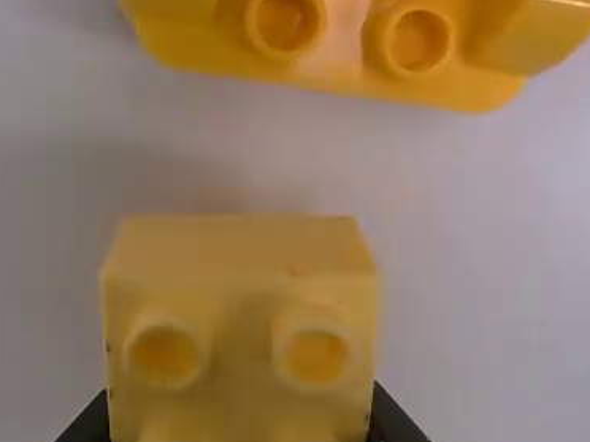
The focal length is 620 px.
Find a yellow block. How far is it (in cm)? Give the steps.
Location: (240, 317)
Edge pixels: (110, 370), (373, 370)
Span in pixels = 373 - 110 = 263 px
Actual span ≈ 3.1 cm
Distance from the camera = focal length · actual span / span in pixels = 620 · 3.1 / 263 = 7.3 cm
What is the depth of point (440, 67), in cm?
7.6
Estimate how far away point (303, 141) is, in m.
0.101
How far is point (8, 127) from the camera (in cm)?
9.6
